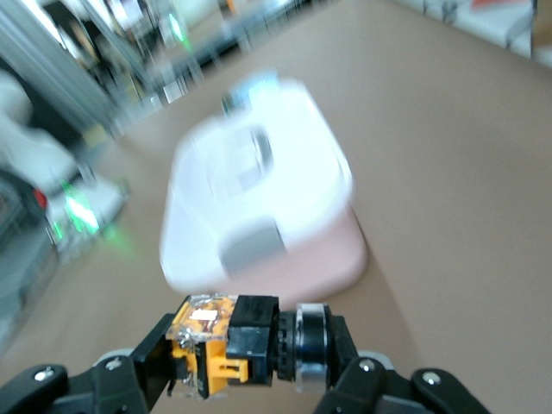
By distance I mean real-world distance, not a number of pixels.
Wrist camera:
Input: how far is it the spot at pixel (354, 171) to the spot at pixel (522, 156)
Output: 231 mm.
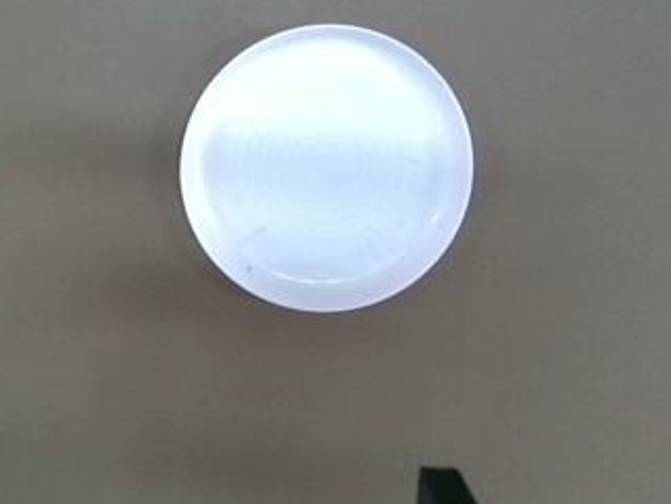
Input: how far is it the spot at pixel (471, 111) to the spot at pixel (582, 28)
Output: 85 mm.
